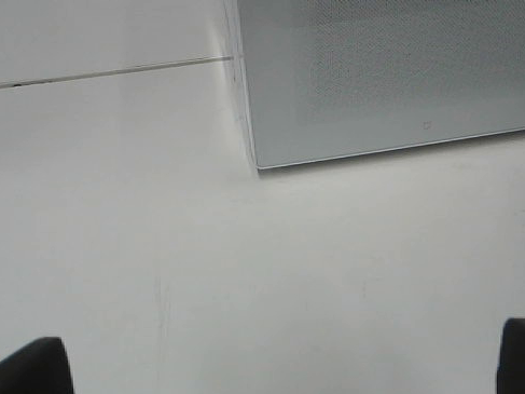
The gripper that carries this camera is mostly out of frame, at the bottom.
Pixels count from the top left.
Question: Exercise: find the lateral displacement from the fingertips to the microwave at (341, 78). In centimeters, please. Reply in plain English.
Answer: The lateral offset of the microwave at (341, 78) from the gripper fingertips is 5.1 centimeters right.

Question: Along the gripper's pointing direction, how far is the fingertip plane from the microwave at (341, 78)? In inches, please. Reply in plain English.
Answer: The approach-axis offset between the TCP and the microwave at (341, 78) is 14.8 inches.

